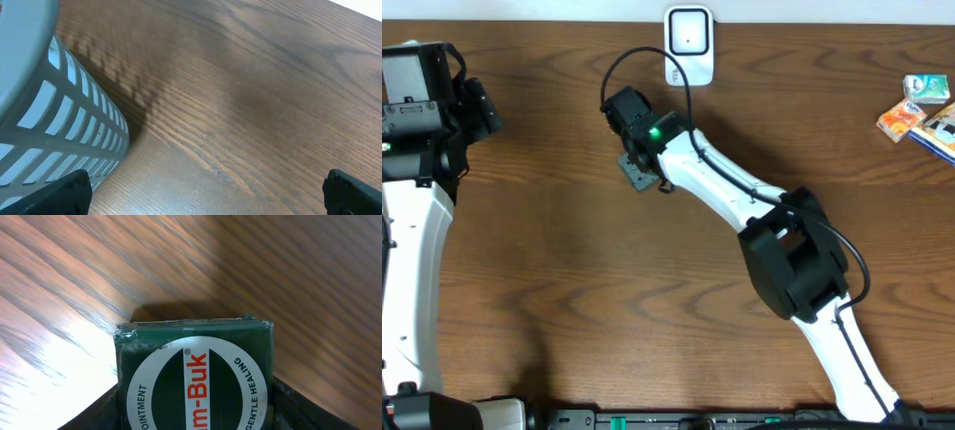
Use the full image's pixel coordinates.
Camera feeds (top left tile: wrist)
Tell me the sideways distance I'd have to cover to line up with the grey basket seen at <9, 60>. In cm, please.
Left by 8.2 cm.
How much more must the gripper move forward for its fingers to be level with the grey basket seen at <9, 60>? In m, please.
Approx. 0.028 m.
